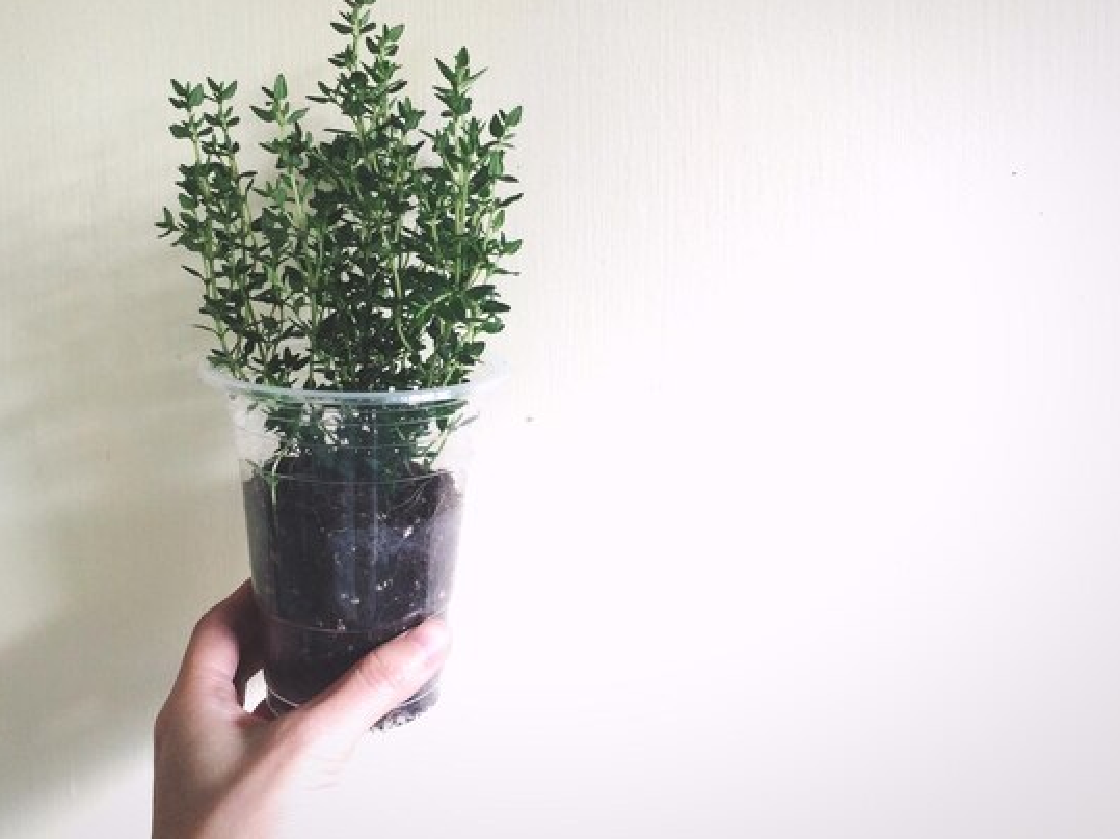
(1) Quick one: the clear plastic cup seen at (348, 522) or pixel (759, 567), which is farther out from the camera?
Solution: pixel (759, 567)
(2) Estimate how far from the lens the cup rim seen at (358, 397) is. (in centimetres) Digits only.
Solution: 42.3
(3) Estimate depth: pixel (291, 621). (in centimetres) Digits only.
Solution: 44.7
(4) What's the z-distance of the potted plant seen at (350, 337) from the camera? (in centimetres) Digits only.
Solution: 44.0
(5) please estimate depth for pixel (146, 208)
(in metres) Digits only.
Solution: 0.499
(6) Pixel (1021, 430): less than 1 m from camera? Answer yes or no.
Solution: yes
